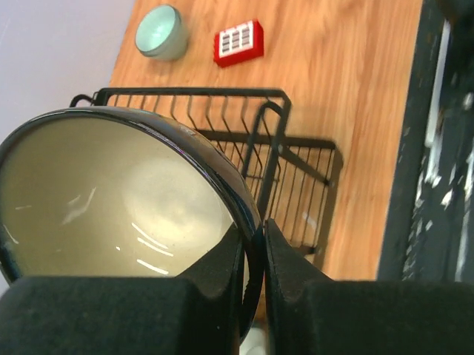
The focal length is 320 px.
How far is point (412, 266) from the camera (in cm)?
43.5
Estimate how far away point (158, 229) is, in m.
0.181
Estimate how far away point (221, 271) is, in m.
0.082
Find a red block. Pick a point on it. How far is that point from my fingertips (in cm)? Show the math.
Where the fingertips would meet: at (254, 220), depth ≈ 14.9 cm
Red block: at (238, 46), depth ≈ 61.4 cm
Ahead = object depth − fingertip depth = 61.4 − 14.9 = 46.5 cm
Right of the fingertips ≈ -3.4 cm
Down from the fingertips ≈ -27.8 cm
Distance = √(ahead² + right² + down²) = √(46.5² + (-3.4)² + (-27.8)²) = 54.3 cm
